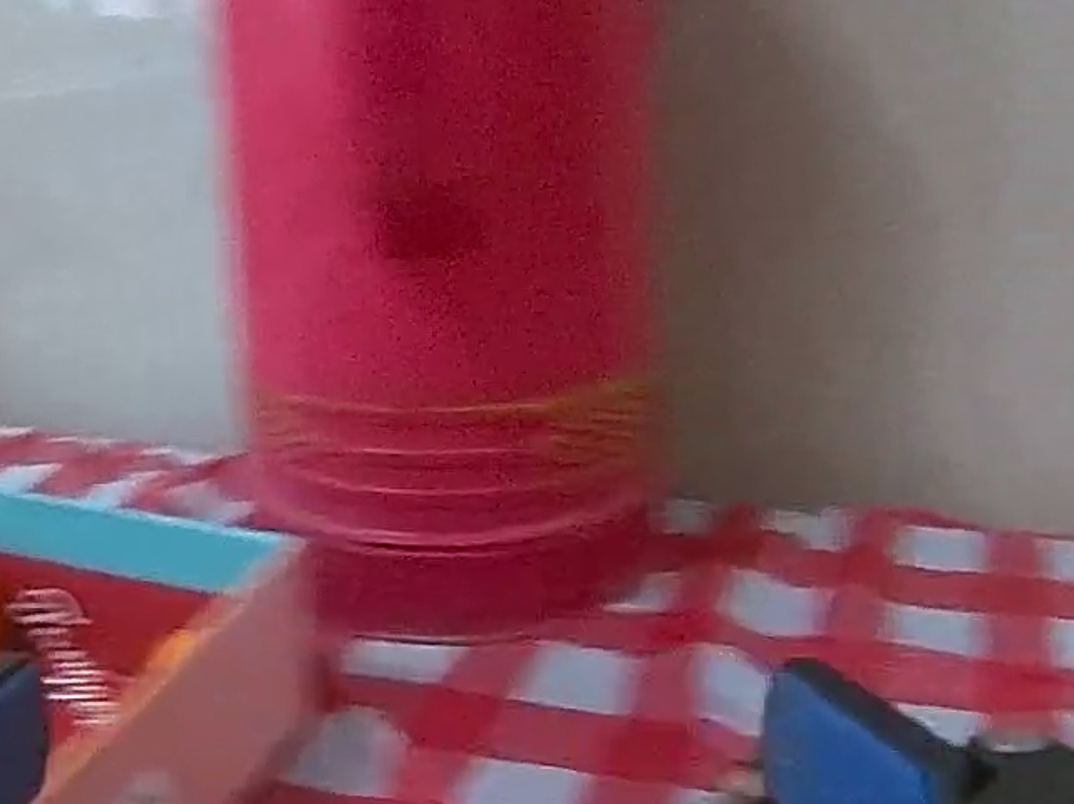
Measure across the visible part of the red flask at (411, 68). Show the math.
Physical span ~ 12.9 cm
Edges: (223, 73), (649, 63)
Span in pixels = sqrt((649 - 223)**2 + (73 - 63)**2) = 426 px
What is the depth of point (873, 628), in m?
0.367
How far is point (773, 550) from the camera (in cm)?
42.1
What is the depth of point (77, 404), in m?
0.616
